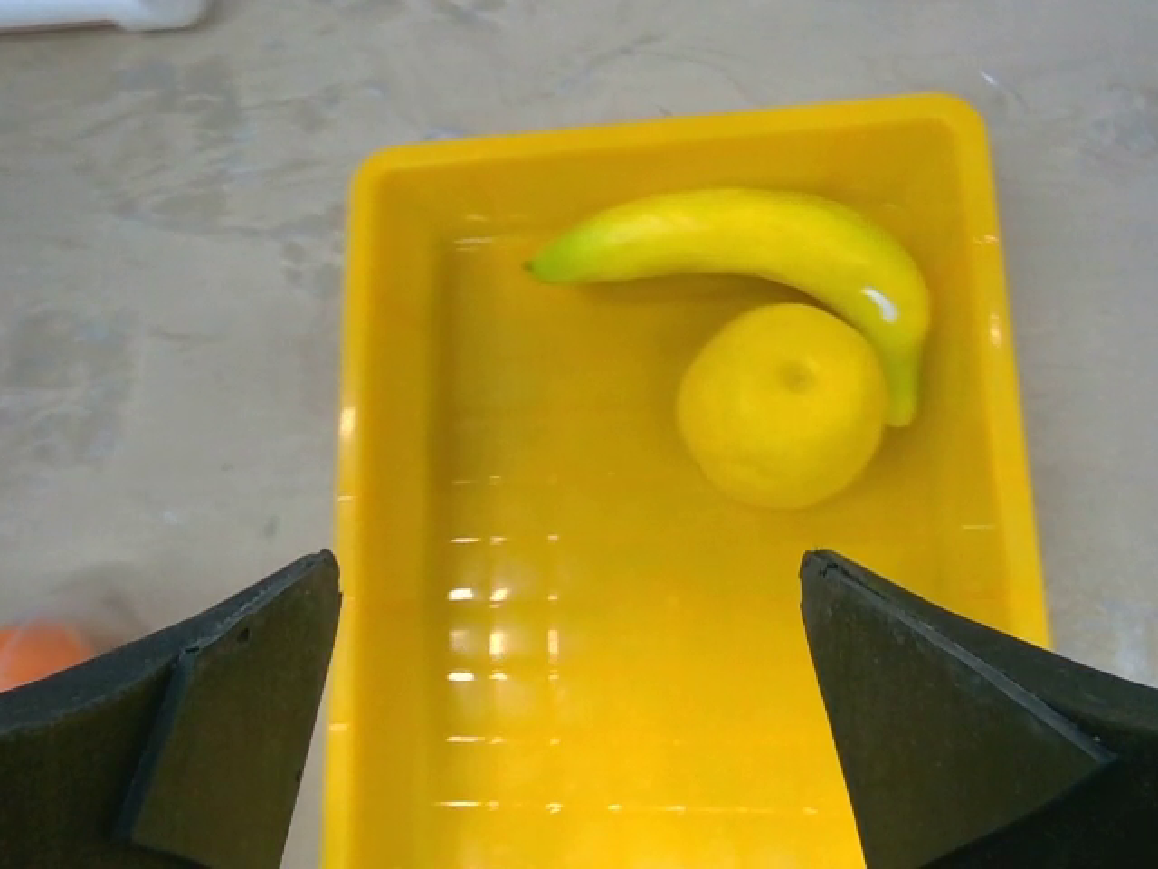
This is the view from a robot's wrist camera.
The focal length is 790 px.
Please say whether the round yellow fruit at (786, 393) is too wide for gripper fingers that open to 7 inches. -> No
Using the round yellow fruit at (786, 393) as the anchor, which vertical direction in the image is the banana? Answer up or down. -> up
